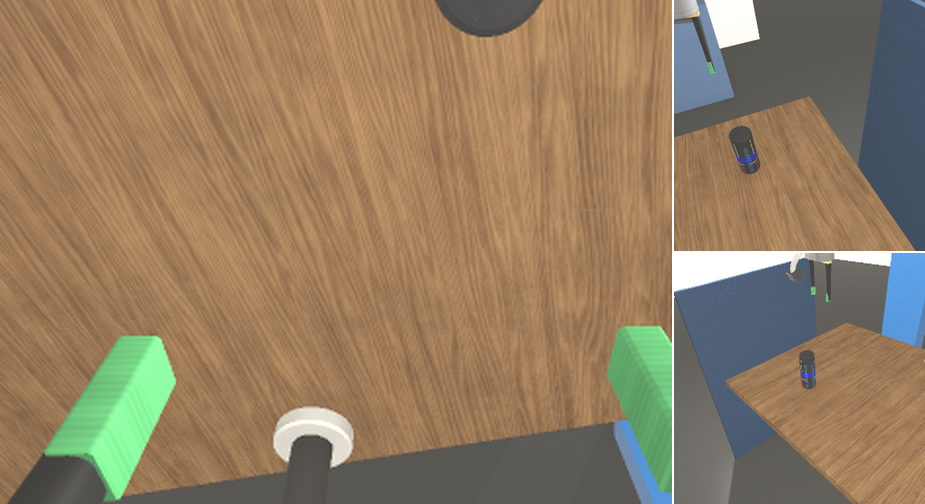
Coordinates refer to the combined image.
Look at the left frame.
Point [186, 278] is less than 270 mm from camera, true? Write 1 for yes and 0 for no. 0
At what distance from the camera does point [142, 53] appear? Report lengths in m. Estimated at 0.392 m.
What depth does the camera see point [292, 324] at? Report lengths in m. Point [292, 324] sits about 0.525 m away.
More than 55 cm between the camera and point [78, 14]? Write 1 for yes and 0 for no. 0
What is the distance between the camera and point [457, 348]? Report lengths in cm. About 52.2 cm.
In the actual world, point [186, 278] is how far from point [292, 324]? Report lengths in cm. ~10.8 cm
